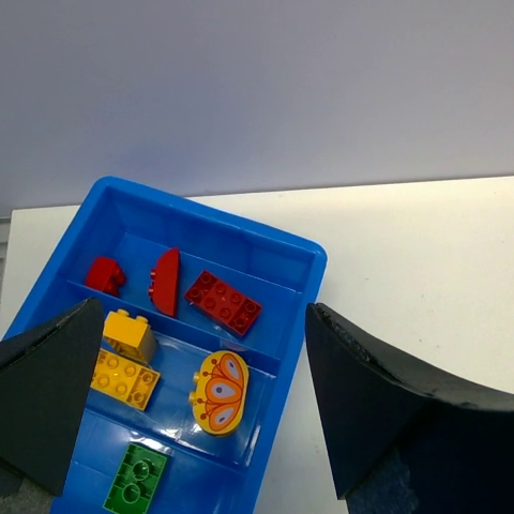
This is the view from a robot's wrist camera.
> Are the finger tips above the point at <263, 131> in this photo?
no
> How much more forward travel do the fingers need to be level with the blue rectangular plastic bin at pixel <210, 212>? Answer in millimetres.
163
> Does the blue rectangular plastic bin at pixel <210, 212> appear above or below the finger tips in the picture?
above
